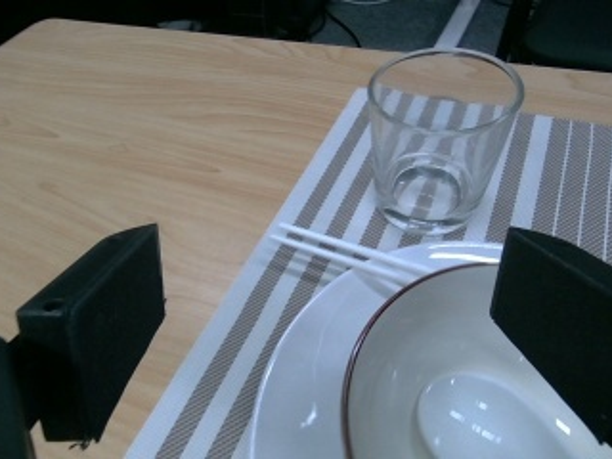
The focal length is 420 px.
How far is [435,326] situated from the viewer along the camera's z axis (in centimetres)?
17.1

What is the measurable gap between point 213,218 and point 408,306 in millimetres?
168

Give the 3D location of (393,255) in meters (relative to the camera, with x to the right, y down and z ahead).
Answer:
(0.047, 0.014, 0.229)

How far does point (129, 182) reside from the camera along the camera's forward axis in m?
0.321

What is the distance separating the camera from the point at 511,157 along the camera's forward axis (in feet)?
0.963

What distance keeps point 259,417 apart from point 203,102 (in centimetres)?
29.1

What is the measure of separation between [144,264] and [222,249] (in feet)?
0.610

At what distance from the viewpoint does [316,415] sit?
19.2 cm

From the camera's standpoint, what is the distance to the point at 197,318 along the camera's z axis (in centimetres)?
24.0

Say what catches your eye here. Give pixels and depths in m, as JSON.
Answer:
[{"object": "spoon", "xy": [473, 421], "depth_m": 0.173}, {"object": "striped placemat", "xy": [599, 180], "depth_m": 0.271}, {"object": "plate", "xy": [303, 381], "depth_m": 0.198}, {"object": "bowl", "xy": [437, 352], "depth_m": 0.177}]

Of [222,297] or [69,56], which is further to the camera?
[69,56]

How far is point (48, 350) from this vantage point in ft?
0.201

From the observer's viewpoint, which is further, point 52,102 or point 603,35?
point 603,35

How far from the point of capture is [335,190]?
0.291 meters

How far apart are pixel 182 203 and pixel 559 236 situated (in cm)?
24.5

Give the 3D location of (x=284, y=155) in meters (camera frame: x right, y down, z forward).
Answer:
(-0.017, -0.057, 0.321)

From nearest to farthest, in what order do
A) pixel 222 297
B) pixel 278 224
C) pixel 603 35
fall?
pixel 222 297 < pixel 278 224 < pixel 603 35

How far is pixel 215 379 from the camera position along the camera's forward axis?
21.6 centimetres
